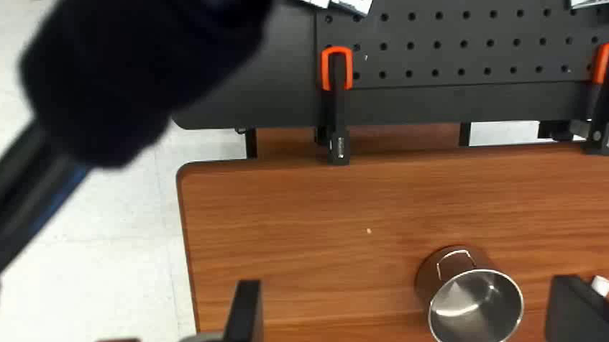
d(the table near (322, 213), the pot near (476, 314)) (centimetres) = 21.0
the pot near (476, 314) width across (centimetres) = 11.7
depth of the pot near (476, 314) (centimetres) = 59.1
